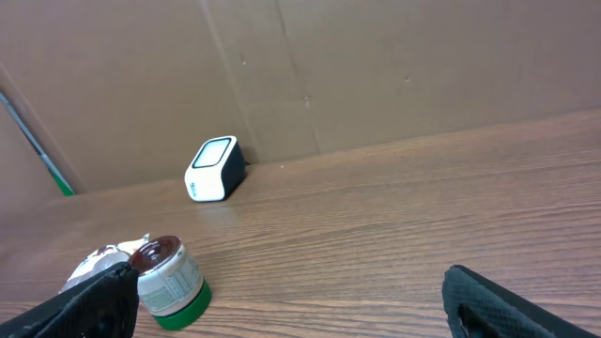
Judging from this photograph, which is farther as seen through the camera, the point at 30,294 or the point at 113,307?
the point at 30,294

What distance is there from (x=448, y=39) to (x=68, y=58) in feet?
2.706

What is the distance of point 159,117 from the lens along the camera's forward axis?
727mm

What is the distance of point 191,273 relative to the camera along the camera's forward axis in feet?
1.084

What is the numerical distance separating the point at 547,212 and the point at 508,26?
12.14 inches

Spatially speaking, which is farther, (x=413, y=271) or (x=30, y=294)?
(x=30, y=294)

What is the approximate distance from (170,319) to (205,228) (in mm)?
197

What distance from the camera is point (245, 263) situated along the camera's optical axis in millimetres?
401

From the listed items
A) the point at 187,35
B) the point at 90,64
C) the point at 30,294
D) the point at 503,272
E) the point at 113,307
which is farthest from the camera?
the point at 90,64

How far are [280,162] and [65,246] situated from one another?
468 mm

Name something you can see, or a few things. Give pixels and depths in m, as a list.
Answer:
- cardboard wall (377, 65): 0.545 m
- small green-based jar (169, 280): 0.310 m

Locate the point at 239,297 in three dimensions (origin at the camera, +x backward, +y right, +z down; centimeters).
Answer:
(-34.9, -6.6, 14.9)

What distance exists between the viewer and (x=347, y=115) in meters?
0.604

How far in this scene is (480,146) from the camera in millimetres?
491

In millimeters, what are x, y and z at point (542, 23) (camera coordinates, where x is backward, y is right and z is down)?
(-457, 370, -220)

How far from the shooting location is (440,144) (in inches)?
21.12

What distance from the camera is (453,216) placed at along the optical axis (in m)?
0.367

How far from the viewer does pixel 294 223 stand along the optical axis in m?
0.450
